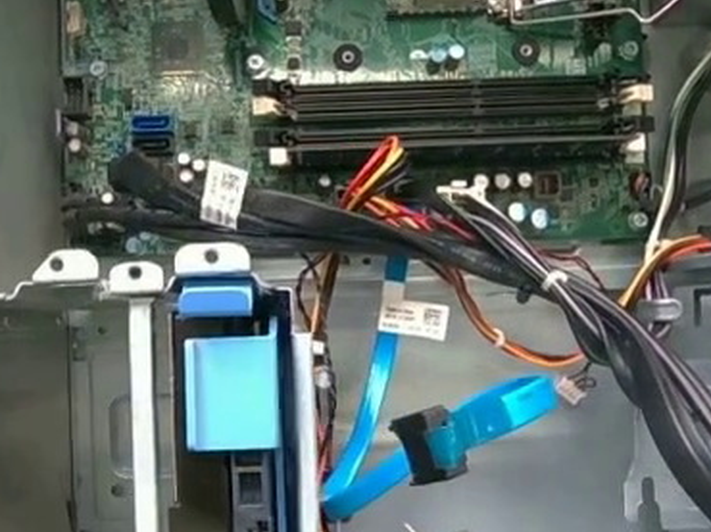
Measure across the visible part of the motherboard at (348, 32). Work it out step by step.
True size ≈ 24.3 cm
Edge pixels: (62, 32), (642, 32)
Size in pixels = 642 - 62 = 580 px
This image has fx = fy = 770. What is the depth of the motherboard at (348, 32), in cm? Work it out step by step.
Depth = focal length × true size / size in pixels = 770 × 24.3 / 580 = 32.3 cm
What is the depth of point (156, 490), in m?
0.180
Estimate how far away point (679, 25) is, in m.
0.328
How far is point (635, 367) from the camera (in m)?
0.237
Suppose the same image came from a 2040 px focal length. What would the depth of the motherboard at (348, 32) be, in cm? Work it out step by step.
Depth = focal length × true size / size in pixels = 2040 × 24.3 / 580 = 85.5 cm
